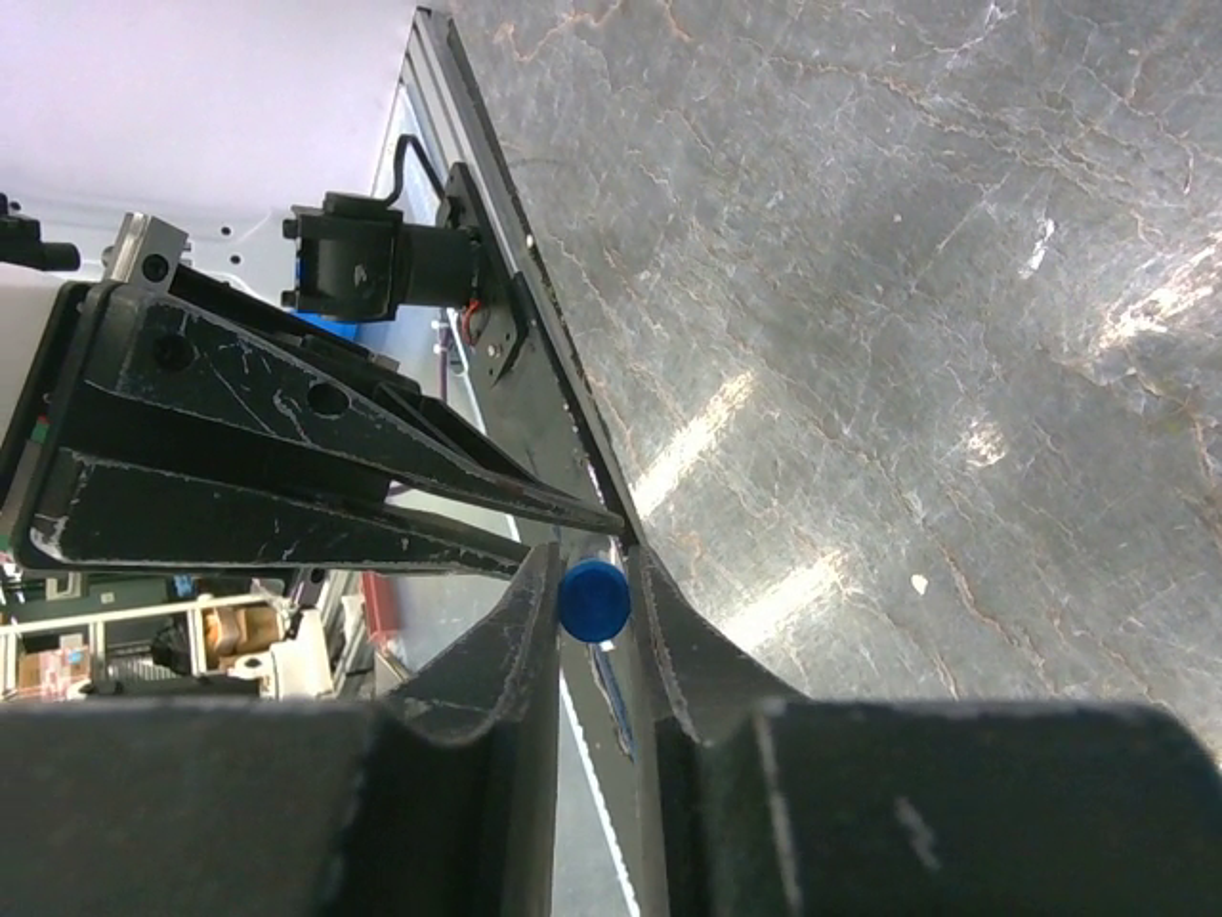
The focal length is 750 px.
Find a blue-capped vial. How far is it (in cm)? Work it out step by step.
Location: (596, 602)
Edge pixels: (594, 560), (594, 642)
Span in pixels = 642 − 560 = 82 px
Actual span ≈ 1.4 cm
Distance from the camera = focal length × actual span / span in pixels = 750 × 1.4 / 82 = 12.8 cm
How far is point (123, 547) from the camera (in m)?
0.148
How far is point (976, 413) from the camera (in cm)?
25.4
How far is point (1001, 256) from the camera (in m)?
0.244
